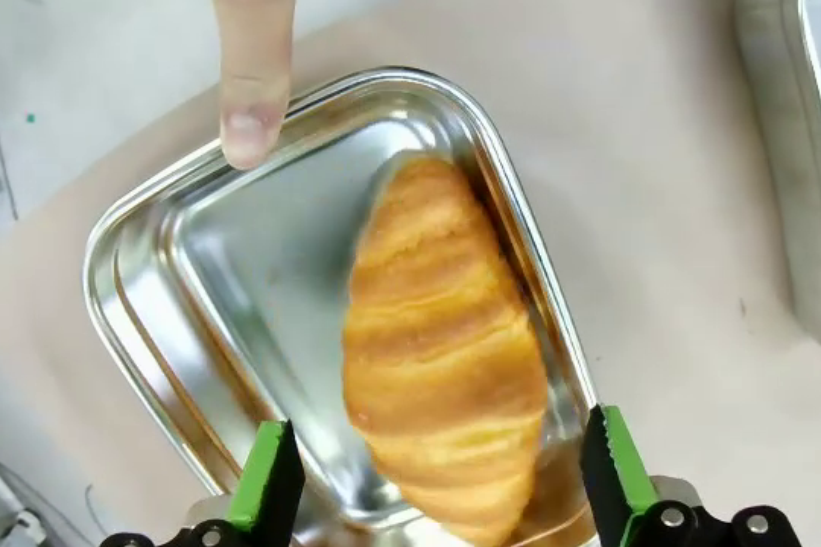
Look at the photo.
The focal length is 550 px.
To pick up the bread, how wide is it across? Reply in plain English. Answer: The true width of the bread is 6.1 cm.
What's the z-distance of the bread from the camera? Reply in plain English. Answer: From where the picture was taken, the bread is about 16.5 cm away.
